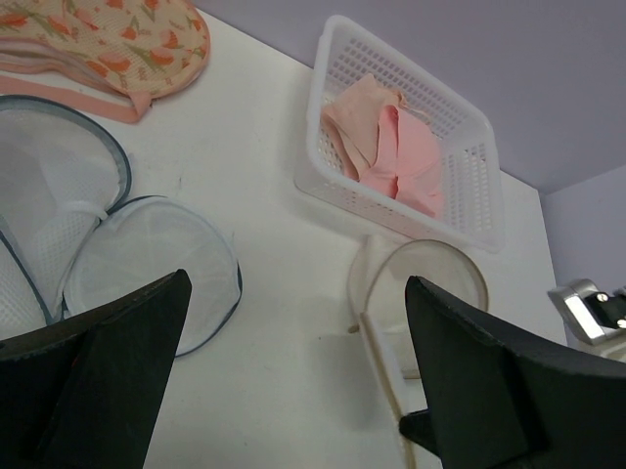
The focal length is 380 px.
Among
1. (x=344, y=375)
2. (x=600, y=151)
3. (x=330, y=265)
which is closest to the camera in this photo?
(x=344, y=375)

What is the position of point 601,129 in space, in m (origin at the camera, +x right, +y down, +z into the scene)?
(0.539, -0.200, 0.704)

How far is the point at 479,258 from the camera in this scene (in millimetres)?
697

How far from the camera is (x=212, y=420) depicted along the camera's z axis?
1.239ft

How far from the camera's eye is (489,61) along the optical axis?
57.7 cm

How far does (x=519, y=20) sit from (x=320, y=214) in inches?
14.83

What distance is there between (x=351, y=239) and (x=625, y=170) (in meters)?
0.673

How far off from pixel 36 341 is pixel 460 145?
0.701 meters

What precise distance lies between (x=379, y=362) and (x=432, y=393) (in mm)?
201

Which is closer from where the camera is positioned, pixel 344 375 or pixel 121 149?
pixel 121 149

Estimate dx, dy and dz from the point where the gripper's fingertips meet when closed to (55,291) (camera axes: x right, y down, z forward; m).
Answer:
(-0.201, 0.027, 0.157)

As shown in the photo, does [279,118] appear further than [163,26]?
Yes

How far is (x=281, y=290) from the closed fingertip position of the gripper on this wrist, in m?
0.318

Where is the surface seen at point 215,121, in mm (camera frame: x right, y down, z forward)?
(-121, -146, 484)

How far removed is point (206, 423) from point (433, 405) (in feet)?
1.057

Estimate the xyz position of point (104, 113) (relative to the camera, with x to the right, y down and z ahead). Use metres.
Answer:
(-0.223, -0.133, 0.409)

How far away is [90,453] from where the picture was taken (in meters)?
0.086

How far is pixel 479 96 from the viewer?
0.644 meters

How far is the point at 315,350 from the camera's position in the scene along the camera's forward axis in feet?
1.518

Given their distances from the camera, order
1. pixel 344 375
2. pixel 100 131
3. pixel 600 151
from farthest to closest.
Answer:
pixel 600 151, pixel 344 375, pixel 100 131

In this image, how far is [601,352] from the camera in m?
0.247

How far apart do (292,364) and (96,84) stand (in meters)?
0.378

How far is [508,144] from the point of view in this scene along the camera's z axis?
2.495 feet

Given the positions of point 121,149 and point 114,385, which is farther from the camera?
point 121,149

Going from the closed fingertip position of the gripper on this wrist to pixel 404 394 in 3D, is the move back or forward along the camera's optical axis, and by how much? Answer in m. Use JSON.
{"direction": "forward", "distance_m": 0.165}

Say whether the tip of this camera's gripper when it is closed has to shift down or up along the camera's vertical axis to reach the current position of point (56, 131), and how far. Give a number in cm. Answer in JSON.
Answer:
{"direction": "up", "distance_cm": 10.9}

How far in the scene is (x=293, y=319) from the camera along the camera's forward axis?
0.459m
